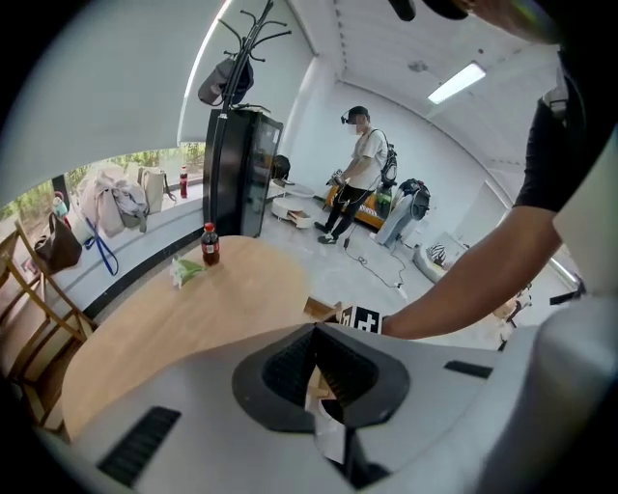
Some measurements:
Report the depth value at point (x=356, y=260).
5.8 feet.
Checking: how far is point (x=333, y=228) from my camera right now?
Roughly 6.9 feet.
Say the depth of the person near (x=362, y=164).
Maybe 4.2 feet.
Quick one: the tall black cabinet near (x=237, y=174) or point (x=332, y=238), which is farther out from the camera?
The farther one is point (x=332, y=238).
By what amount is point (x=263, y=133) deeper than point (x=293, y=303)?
About 1.0 feet further away.
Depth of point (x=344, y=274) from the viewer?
4.8 feet.
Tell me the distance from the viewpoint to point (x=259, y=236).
4.9 feet or so.
